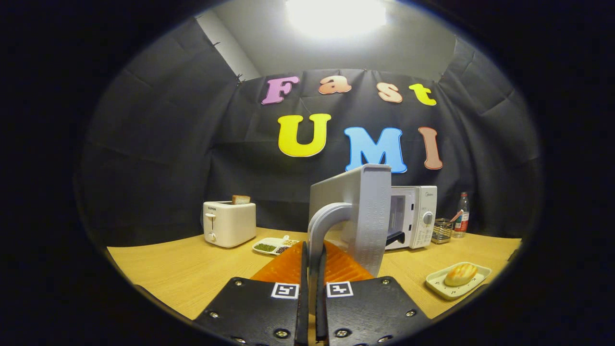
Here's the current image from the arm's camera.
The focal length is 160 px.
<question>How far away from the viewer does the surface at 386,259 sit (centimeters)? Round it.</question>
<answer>36 centimeters.</answer>
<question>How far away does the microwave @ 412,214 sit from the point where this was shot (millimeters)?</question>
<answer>414 millimeters.</answer>
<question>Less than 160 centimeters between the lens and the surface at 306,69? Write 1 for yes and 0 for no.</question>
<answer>1</answer>
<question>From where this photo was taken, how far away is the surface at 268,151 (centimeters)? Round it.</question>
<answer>85 centimeters.</answer>
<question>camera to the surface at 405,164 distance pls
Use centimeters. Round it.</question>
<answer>73 centimeters.</answer>
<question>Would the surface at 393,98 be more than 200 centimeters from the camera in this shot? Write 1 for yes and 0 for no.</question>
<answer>0</answer>
